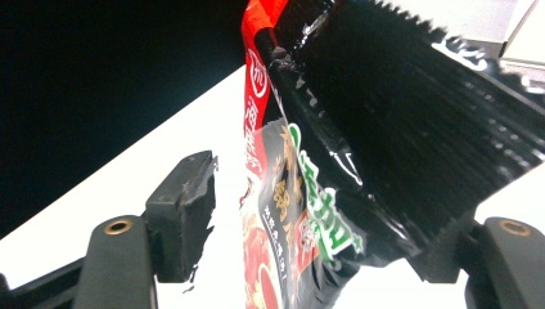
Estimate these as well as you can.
1. Ranking the surface at (531,184) and the surface at (460,83) by distance from the camera, which comes out farther?
The surface at (531,184).
2. Ranking the surface at (95,180) and the surface at (527,50) by distance from the camera, which comes out farther?
The surface at (527,50).
3. Ranking the surface at (531,44) and the surface at (55,223) by distance from the camera, which comes out farther?
The surface at (531,44).
4. What's the camera depth reading for the surface at (381,282), in cm?
Approx. 21.2 centimeters.
